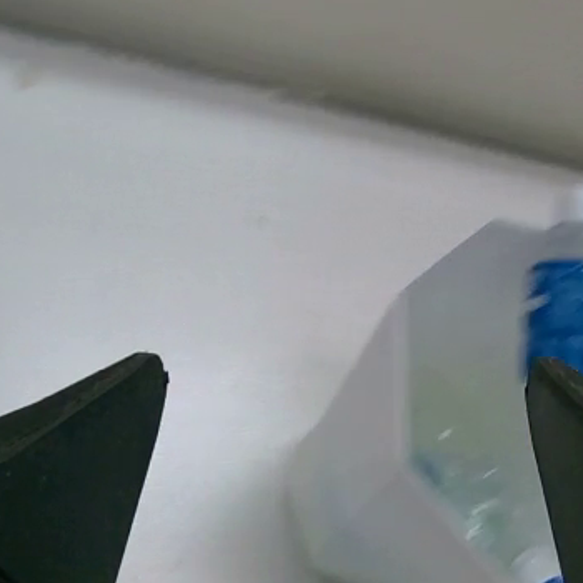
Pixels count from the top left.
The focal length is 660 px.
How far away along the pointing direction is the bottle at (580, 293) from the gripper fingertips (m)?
0.153 m
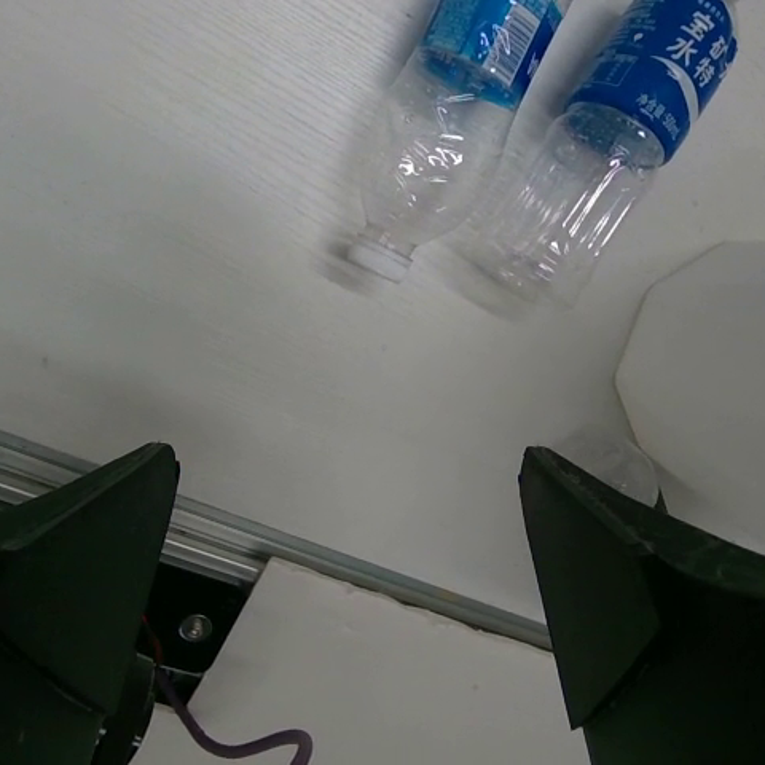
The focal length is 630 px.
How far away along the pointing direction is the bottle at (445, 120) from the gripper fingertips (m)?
0.240 m
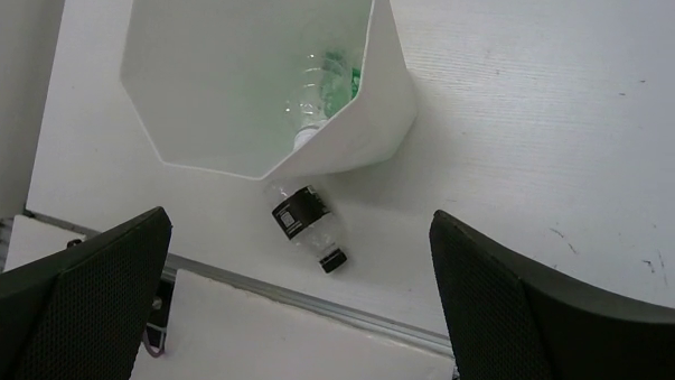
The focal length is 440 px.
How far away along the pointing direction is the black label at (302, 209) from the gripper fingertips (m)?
0.218 m
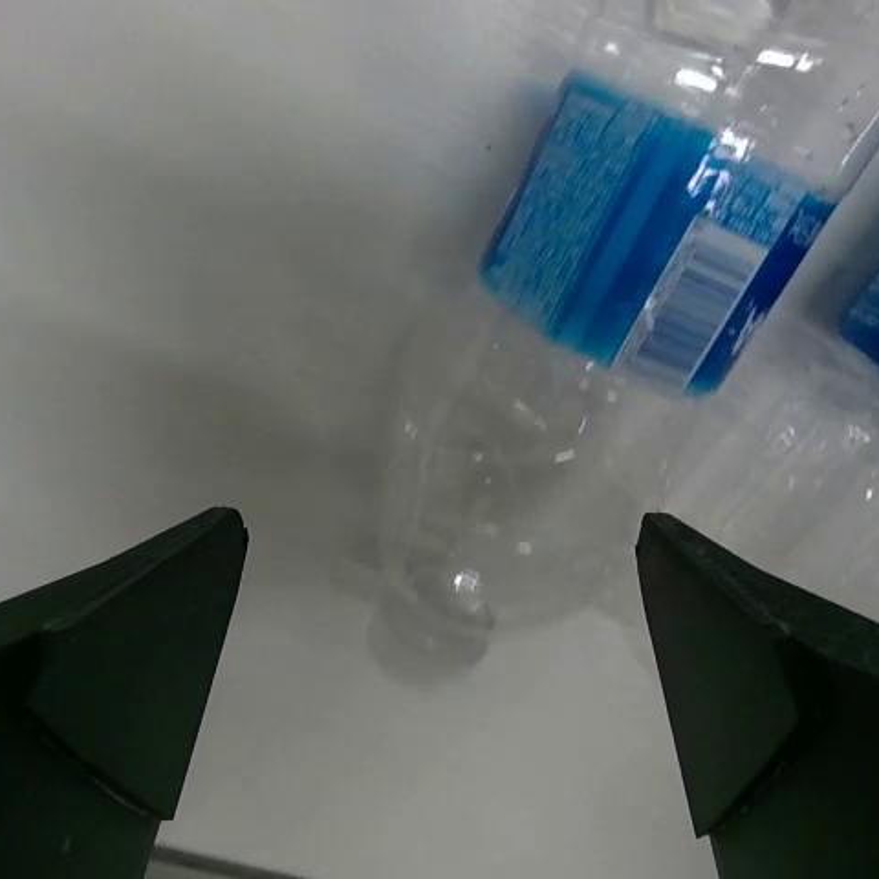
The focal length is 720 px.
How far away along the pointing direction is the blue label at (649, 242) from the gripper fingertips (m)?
0.024 m
